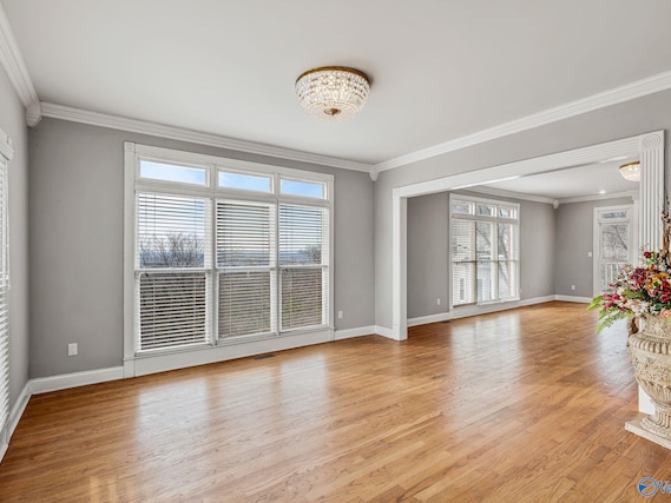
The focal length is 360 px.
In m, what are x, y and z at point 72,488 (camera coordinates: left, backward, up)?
(1.51, -2.05, -1.36)

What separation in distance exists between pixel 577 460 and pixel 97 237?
4492 millimetres

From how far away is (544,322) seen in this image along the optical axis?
6.82 m

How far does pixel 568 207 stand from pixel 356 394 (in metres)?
8.79

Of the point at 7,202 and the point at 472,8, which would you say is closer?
the point at 472,8

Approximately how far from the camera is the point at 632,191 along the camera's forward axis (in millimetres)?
7859

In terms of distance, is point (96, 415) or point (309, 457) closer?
point (309, 457)

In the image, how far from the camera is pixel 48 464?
228cm

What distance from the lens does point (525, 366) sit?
4.22m

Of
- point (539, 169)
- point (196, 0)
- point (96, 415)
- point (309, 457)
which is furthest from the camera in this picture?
point (539, 169)

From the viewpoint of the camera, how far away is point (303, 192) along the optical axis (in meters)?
5.17

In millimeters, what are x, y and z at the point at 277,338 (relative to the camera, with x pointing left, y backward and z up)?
(789, -4904, -1191)

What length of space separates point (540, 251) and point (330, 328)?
6699mm

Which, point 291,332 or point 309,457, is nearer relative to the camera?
point 309,457

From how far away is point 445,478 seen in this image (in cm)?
214

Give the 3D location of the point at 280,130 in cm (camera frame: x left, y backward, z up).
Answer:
(64, -412, 139)

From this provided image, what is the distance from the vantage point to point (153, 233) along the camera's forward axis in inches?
157

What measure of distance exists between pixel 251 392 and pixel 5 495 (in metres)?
1.79

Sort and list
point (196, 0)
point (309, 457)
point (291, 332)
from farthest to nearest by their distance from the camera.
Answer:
point (291, 332)
point (309, 457)
point (196, 0)

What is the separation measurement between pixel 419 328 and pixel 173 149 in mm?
4760

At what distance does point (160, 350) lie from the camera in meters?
4.03

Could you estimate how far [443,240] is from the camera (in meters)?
7.06

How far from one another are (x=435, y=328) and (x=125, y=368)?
4754 millimetres
